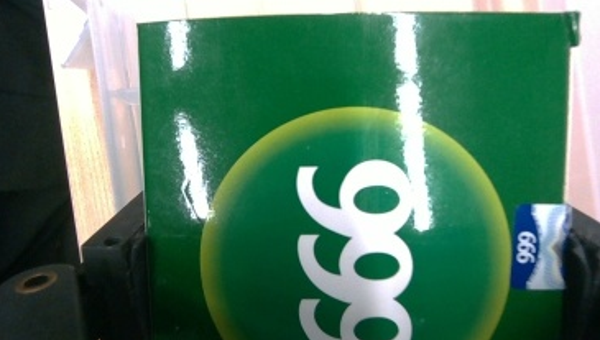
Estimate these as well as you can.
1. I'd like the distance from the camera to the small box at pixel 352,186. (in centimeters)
6 cm
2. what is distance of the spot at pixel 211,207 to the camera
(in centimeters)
7 cm
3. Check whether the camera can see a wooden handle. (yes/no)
no
